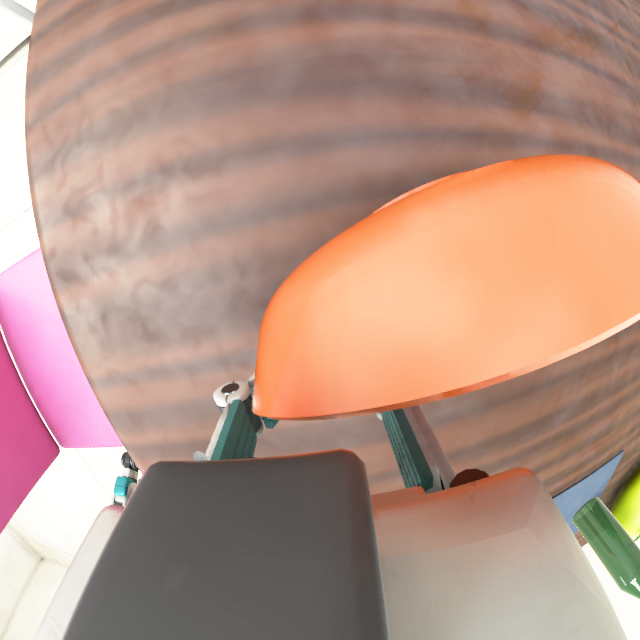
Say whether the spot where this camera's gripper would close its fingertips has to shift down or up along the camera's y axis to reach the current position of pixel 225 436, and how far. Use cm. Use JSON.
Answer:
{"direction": "down", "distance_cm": 2.1}

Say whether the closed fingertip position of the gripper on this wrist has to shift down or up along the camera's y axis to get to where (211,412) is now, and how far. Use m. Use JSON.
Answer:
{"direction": "down", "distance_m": 0.052}

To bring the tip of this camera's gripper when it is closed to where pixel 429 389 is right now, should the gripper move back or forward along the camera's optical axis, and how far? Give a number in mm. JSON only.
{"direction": "back", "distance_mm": 132}

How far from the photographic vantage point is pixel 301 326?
63mm

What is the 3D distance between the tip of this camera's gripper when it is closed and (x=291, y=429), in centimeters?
9.2

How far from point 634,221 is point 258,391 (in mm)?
95

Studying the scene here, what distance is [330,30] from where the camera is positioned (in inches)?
5.50

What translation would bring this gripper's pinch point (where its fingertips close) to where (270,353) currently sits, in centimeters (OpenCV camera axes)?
(-1.3, -1.3, -9.7)

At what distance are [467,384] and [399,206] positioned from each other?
0.037 metres

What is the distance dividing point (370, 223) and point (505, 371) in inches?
1.52

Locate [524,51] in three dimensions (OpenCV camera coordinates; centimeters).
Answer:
(16.9, -22.2, 14.1)

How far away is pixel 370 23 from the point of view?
138mm

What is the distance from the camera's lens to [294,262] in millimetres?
191

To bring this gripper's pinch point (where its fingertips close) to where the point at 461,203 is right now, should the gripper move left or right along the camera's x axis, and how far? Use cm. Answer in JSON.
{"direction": "right", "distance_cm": 2.4}

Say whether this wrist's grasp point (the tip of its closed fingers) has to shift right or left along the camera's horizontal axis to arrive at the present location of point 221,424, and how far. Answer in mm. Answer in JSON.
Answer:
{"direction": "left", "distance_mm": 38}

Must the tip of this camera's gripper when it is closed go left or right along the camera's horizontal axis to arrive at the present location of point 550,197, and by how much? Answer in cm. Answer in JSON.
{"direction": "right", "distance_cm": 3.8}

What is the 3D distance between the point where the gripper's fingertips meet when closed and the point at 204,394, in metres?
0.105

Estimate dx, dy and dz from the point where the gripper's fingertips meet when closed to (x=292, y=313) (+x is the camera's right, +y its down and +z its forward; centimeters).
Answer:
(-0.6, -2.2, -10.4)

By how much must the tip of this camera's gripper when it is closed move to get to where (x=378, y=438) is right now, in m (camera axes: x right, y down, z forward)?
(0.049, 0.078, 0.069)

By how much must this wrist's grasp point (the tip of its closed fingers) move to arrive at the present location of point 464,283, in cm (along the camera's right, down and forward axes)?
(2.1, -2.6, -13.0)
